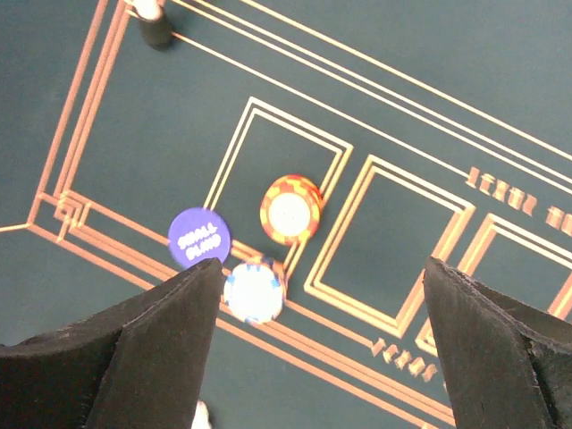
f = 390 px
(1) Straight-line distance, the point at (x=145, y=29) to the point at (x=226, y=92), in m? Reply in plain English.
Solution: The distance from the point at (x=145, y=29) to the point at (x=226, y=92) is 0.063 m.
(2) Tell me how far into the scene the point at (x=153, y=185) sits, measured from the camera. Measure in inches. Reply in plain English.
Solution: Measured from the camera, the point at (x=153, y=185) is 11.7 in away.
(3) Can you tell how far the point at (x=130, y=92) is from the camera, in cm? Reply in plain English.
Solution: The point at (x=130, y=92) is at a depth of 28.9 cm.
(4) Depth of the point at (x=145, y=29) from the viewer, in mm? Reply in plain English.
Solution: The point at (x=145, y=29) lies at roughly 261 mm from the camera.
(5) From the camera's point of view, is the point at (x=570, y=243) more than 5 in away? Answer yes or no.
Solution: Yes.
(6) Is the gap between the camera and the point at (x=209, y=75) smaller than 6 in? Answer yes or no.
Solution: No.
